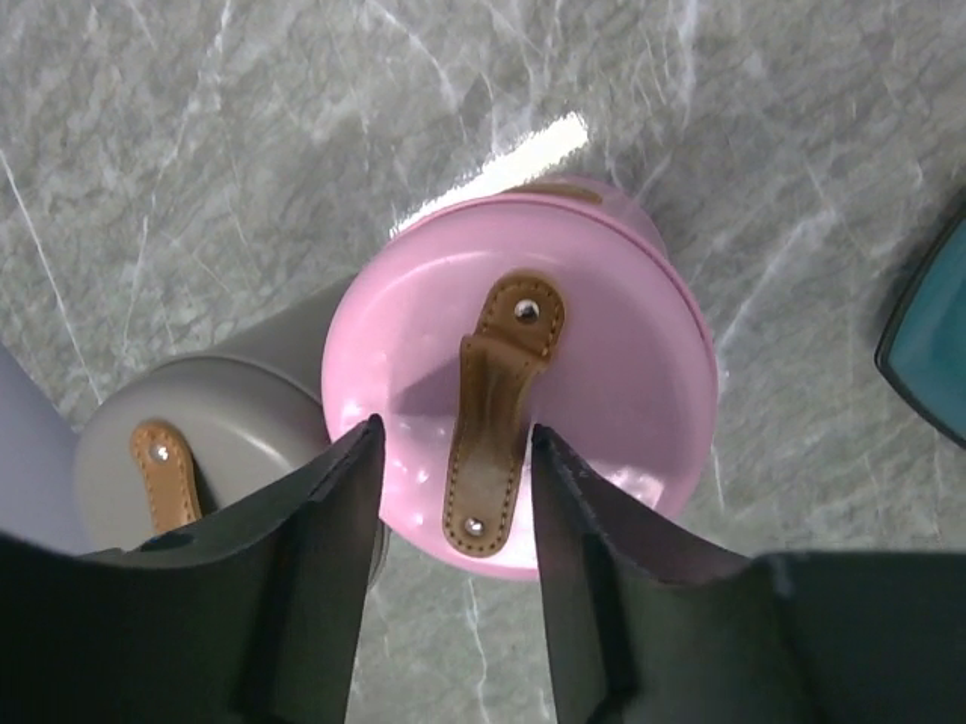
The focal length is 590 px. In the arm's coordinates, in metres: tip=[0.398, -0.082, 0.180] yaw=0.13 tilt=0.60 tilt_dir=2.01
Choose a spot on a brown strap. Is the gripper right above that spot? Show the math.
Brown strap: pixel (491, 408)
Where the gripper would land: (457, 435)
Error right in the picture: about 0.010 m
Error up in the picture: about 0.010 m
Picture right, in the arm's axes = (cos(yaw), sin(yaw)) = (cos(0.13), sin(0.13)) = (0.992, 0.130)
Picture up, in the arm's axes = (-sin(yaw), cos(yaw)) = (-0.130, 0.992)
Move = error right * picture right + error up * picture up = 0.010 * (0.992, 0.130) + 0.010 * (-0.130, 0.992) = (0.009, 0.011) m
Target = tip + move = (0.398, -0.082) + (0.009, 0.011) = (0.407, -0.071) m
Length of the move = sqrt(0.009^2 + 0.011^2) = 0.014 m
Lined up (within 0.02 m)? 0.014 < 0.02, so yes
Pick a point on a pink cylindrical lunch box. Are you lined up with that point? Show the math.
Pink cylindrical lunch box: pixel (604, 377)
Where the gripper would land: (457, 435)
Error right in the picture: about 0.035 m
Error up in the picture: about 0.016 m
Picture right, in the arm's axes = (cos(yaw), sin(yaw)) = (cos(0.13), sin(0.13)) = (0.992, 0.130)
Picture up, in the arm's axes = (-sin(yaw), cos(yaw)) = (-0.130, 0.992)
Move = error right * picture right + error up * picture up = 0.035 * (0.992, 0.130) + 0.016 * (-0.130, 0.992) = (0.033, 0.020) m
Target = tip + move = (0.398, -0.082) + (0.033, 0.020) = (0.431, -0.062) m
Length of the move = sqrt(0.033^2 + 0.020^2) = 0.039 m
Lined up (within 0.02 m)? 0.039 >= 0.02, so no
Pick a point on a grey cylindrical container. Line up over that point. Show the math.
Grey cylindrical container: pixel (227, 423)
Where the gripper would land: (457, 435)
Error right in the picture: about -0.070 m
Error up in the picture: about -0.007 m, after correcting for the viewing angle (in raw pixels, the point is above the landing spot)
Picture right, in the arm's axes = (cos(yaw), sin(yaw)) = (cos(0.13), sin(0.13)) = (0.992, 0.130)
Picture up, in the arm's axes = (-sin(yaw), cos(yaw)) = (-0.130, 0.992)
Move = error right * picture right + error up * picture up = -0.070 * (0.992, 0.130) + (-0.007) * (-0.130, 0.992) = (-0.069, -0.016) m
Target = tip + move = (0.398, -0.082) + (-0.069, -0.016) = (0.329, -0.098) m
Length of the move = sqrt((-0.069)^2 + (-0.016)^2) = 0.071 m
Lined up to begin with (within 0.02 m)? 0.071 >= 0.02, so no
